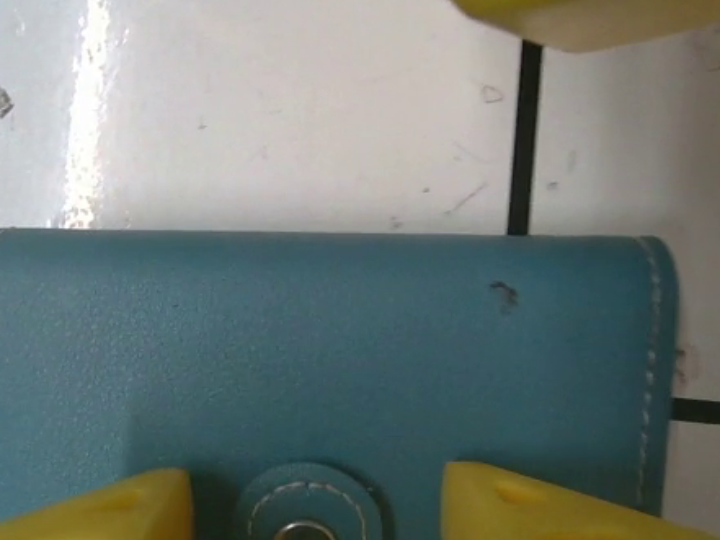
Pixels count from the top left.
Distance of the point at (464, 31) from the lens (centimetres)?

The range from the camera to the point at (464, 31) is 11.4cm.

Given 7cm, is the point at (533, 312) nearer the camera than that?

No.

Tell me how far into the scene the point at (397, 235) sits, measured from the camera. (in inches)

Looking through the camera, the point at (397, 235) is about 3.9in away.

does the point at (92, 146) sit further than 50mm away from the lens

Yes.

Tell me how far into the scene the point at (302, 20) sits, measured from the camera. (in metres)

The depth of the point at (302, 20) is 0.114m.

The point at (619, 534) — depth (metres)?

The point at (619, 534) appears at a camera distance of 0.072m.

